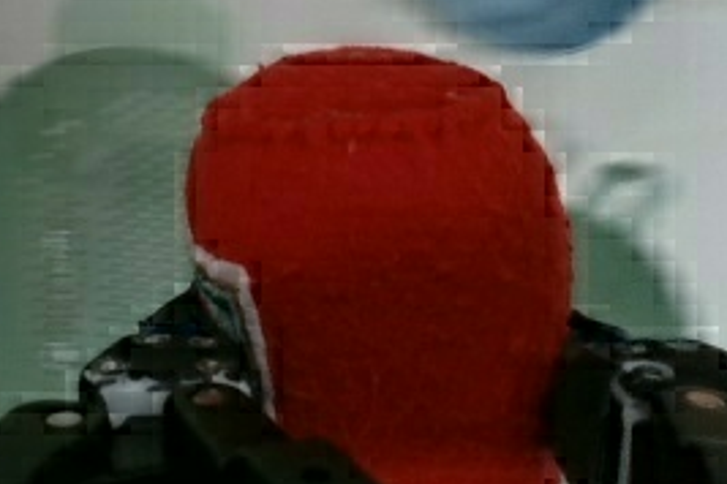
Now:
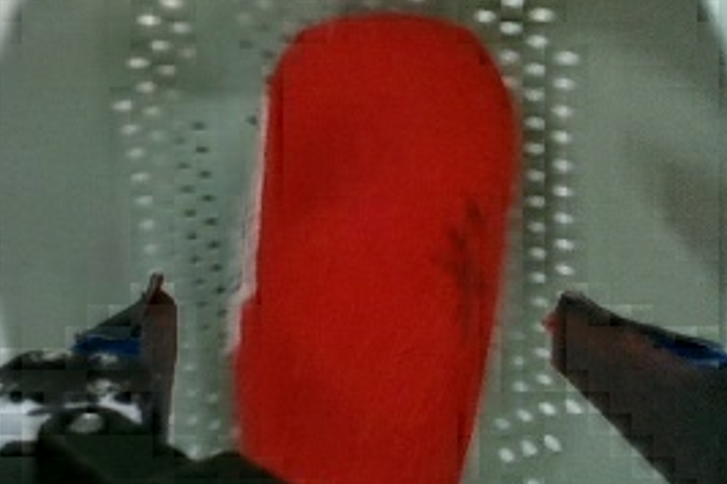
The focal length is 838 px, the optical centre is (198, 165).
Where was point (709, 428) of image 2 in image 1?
on the gripper
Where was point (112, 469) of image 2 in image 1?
on the gripper
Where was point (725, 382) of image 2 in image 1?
on the gripper
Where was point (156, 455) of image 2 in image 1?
on the gripper
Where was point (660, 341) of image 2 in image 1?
on the gripper
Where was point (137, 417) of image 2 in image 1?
on the gripper
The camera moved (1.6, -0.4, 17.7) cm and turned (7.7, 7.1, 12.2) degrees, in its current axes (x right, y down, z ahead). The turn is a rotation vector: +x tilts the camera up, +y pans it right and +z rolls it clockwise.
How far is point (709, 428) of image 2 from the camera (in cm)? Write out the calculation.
Same point in image 1: it moves with the camera, so can't triangulate
Depth by eye ≈ 12.5 cm
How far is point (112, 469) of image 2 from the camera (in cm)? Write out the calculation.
Same point in image 1: it moves with the camera, so can't triangulate
Depth by eye ≈ 9.3 cm
